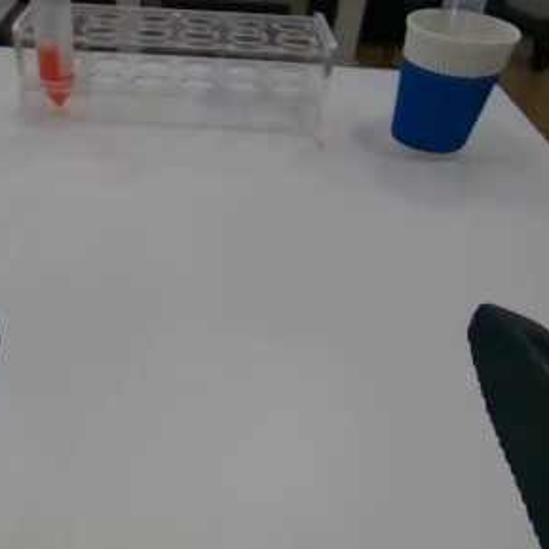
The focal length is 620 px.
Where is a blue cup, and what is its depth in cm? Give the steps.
Pixel: (460, 44)
Edges: (401, 75), (491, 88)
Apparent span = √((491 − 401)² + (88 − 75)²) = 91 px
Real span ≈ 6.4 cm
Distance = focal length × real span ÷ apparent span = 620 × 6.4 ÷ 91 = 43.6 cm
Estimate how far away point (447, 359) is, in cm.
32.4
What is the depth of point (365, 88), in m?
0.584
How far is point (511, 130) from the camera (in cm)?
52.8
